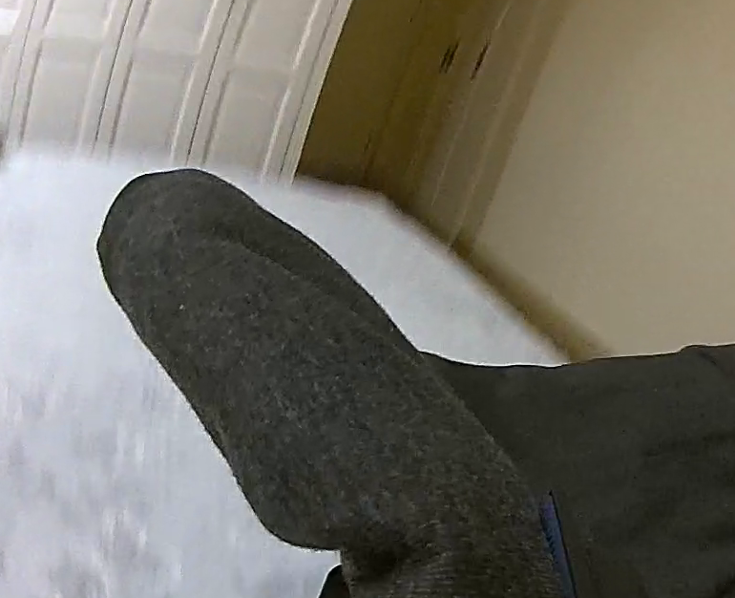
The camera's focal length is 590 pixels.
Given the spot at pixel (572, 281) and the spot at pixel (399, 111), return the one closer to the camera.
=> spot at pixel (572, 281)
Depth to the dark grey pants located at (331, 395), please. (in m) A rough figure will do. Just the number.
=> 0.1
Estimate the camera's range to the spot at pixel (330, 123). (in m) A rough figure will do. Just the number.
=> 4.4
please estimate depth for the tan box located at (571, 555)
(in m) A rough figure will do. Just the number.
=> not in frame
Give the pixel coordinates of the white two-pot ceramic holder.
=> not in this picture
